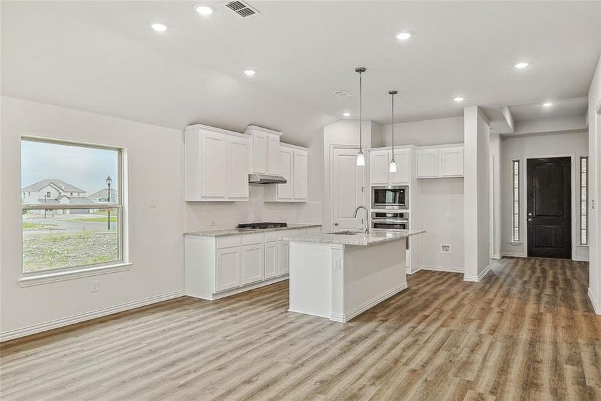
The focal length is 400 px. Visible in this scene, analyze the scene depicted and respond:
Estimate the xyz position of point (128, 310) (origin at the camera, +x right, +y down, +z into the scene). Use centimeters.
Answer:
(-207, 132, 484)

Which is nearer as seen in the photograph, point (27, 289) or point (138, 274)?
point (27, 289)

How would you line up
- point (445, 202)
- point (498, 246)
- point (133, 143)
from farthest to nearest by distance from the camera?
point (498, 246) → point (445, 202) → point (133, 143)

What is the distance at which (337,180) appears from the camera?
25.0ft

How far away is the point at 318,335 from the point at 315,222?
3.87 m

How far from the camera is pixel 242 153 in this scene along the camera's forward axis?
6.10m

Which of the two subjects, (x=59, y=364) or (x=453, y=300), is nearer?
(x=59, y=364)

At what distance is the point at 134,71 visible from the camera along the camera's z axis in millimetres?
4223

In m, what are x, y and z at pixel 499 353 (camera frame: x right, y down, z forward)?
(1.72, 1.31, 3.46)

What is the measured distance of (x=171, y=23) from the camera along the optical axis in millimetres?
3455

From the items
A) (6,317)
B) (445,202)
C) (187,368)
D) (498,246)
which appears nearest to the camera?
(187,368)

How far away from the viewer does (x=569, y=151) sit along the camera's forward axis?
8.68 m

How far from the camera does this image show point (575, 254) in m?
8.67

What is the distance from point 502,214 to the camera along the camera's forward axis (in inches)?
370

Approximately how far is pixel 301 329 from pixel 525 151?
7554 millimetres

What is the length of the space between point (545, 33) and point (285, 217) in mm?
4971

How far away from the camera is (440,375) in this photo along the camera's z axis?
3020mm

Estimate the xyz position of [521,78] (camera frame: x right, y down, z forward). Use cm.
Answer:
(281, -154, 510)

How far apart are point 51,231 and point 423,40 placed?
4267mm

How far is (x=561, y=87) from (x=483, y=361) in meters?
4.19

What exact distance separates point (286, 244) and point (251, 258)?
0.92 m

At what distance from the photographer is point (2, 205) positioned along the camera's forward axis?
3752mm

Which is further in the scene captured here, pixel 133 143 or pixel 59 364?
pixel 133 143
